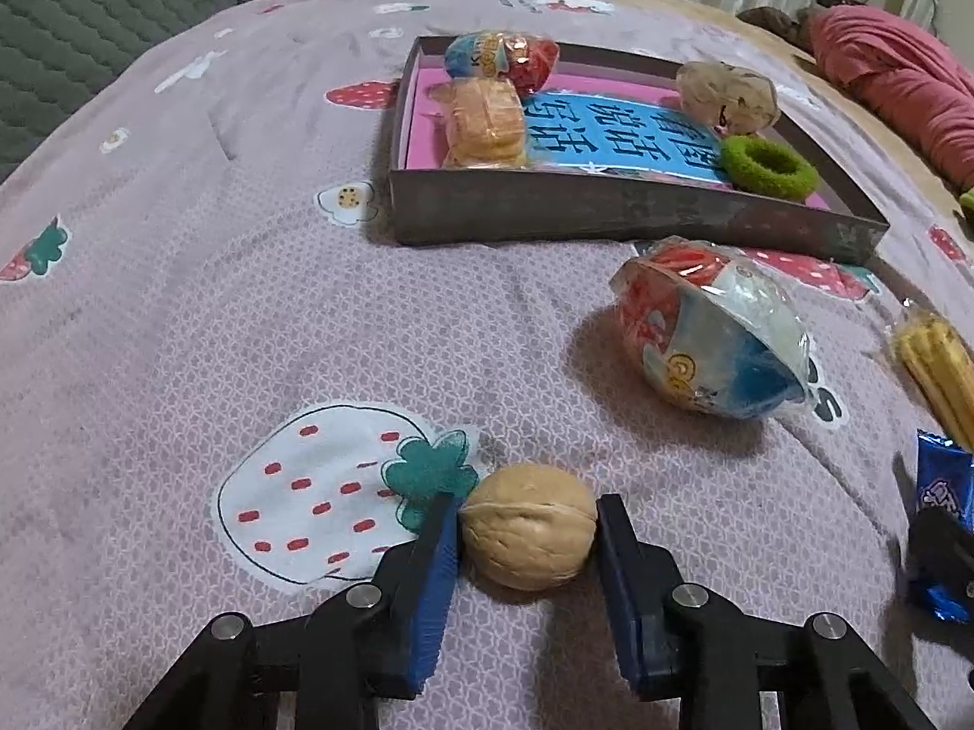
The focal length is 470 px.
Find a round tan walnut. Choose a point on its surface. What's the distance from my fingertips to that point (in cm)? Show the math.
Where the fingertips would meet: at (531, 508), depth ≈ 13.1 cm
Round tan walnut: at (527, 524), depth ≈ 10.5 cm
Forward = object depth − fingertip depth = 10.5 − 13.1 = -2.6 cm
Right of the fingertips ≈ -0.1 cm
Down from the fingertips ≈ -0.3 cm
Distance = √(forward² + right² + down²) = √((-2.6)² + (-0.1)² + (-0.3)²) = 2.6 cm
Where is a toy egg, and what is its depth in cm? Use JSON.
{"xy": [714, 338], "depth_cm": 12.3}
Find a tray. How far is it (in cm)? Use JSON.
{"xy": [616, 213], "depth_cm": 20.5}
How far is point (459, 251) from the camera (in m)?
0.19
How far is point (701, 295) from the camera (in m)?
0.12
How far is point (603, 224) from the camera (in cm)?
20.9
